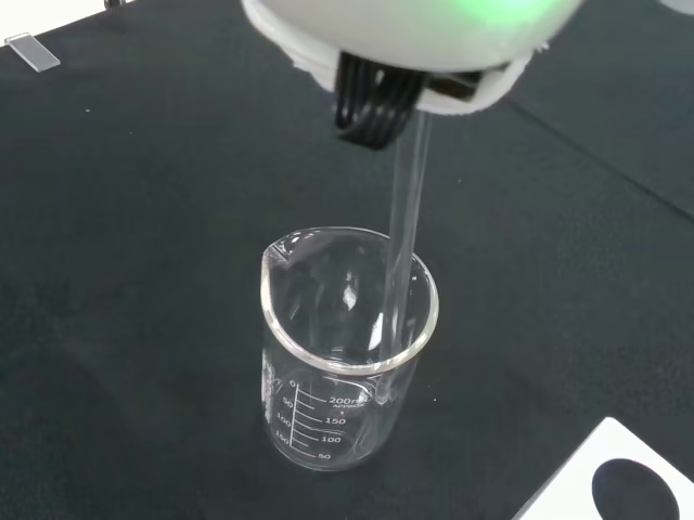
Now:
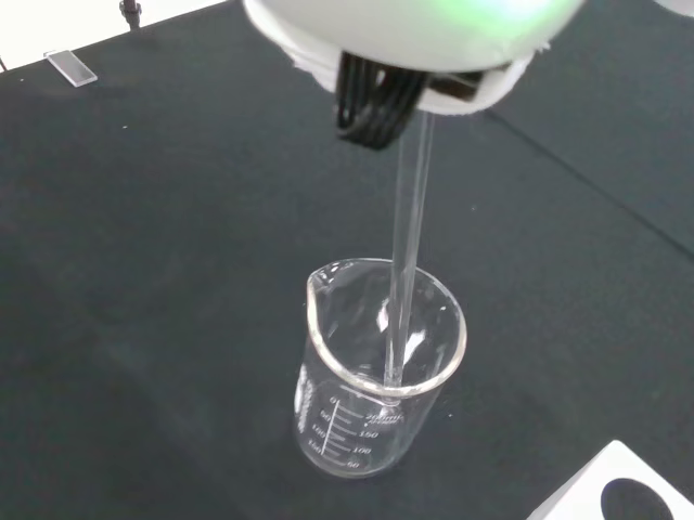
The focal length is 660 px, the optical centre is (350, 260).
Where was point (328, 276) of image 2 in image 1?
[287, 248]
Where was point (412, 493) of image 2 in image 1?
[393, 485]
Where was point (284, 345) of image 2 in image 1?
[254, 331]
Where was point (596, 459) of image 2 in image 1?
[587, 438]
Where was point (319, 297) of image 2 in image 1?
[275, 272]
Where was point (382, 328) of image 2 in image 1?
[350, 306]
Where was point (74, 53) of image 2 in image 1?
[36, 38]
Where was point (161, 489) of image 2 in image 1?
[116, 489]
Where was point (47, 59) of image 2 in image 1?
[8, 44]
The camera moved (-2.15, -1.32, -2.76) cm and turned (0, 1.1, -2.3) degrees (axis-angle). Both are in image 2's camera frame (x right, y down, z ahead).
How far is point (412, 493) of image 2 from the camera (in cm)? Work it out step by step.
In image 1: (393, 485)
Lens distortion: small
With the camera's turn undone = (393, 485) rotated by (0, -1.1, 2.3) degrees = (371, 486)
Shift in x = 371 − 412 = -41 px
Pixels from centre = 371 − 350 = 21 px
Depth = (focal length × move right − pixels from centre × move ahead) / shift = (660 × (-2.15) − 21 × (-2.76)) / (-41) = (-1419 − (-57.96)) / (-41) = -1361.04 / (-41) = 33.2 cm
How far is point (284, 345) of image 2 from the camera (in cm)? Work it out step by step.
In image 1: (254, 331)
Lens distortion: small
With the camera's turn undone = (254, 331) rotated by (0, -1.1, 2.3) degrees = (238, 327)
Shift in x = 238 − 284 = -46 px
Pixels from centre = 238 − 350 = -112 px
Depth = (focal length × move right − pixels from centre × move ahead) / shift = (660 × (-2.15) − (-112) × (-2.76)) / (-46) = (-1419 − 309.12) / (-46) = -1728.12 / (-46) = 37.6 cm
